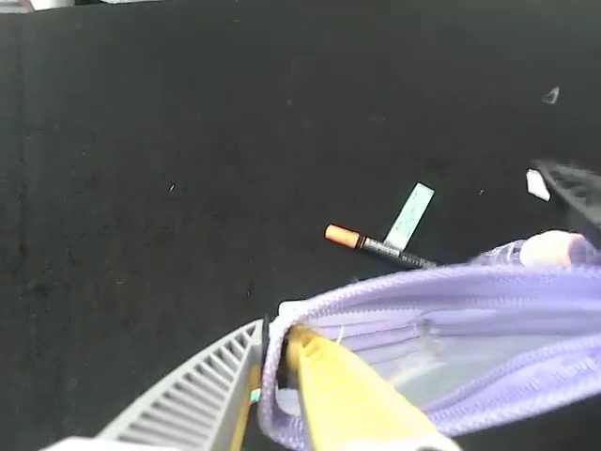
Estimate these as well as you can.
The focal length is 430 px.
the pale green strip at pixel [410, 215] distance from viewpoint	0.35 m
more distant: the spot at [59, 220] or the spot at [112, 18]	The spot at [112, 18]
range to the spot at [334, 142]	0.37 m
